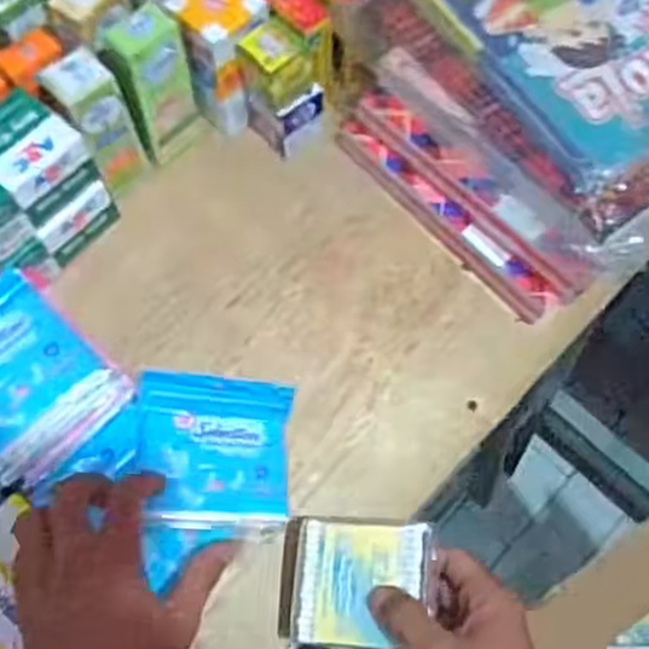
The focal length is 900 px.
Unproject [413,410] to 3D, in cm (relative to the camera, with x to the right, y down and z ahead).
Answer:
(6.3, 6.0, 62.8)

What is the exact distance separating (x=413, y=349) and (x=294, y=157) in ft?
0.587

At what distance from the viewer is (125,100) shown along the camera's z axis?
2.093ft

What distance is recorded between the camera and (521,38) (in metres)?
0.602

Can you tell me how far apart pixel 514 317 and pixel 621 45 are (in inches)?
7.87

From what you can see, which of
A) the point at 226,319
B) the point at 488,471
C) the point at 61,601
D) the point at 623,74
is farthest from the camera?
the point at 488,471

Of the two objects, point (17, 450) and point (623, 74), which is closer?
point (17, 450)

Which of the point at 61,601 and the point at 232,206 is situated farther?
the point at 232,206

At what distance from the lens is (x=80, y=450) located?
1.920 feet

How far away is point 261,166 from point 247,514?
0.276 meters

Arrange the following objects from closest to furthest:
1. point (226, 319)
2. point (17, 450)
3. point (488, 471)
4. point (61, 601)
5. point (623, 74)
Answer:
point (61, 601) → point (17, 450) → point (623, 74) → point (226, 319) → point (488, 471)

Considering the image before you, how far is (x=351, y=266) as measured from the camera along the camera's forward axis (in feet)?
2.189

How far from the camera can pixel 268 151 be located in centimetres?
70.1

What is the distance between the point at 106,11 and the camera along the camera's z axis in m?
0.641

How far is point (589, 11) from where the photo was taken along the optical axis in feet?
2.004

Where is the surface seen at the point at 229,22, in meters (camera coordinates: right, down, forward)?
(-0.066, -0.210, 0.638)

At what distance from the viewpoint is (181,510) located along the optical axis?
542 mm

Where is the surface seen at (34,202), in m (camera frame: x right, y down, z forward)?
(-0.188, -0.079, 0.603)

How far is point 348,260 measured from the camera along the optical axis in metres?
0.669

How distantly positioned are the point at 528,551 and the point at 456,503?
151 millimetres

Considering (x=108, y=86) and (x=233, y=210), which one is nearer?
(x=108, y=86)

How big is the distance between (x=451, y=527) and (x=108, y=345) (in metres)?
0.790

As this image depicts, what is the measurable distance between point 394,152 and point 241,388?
21.1 cm
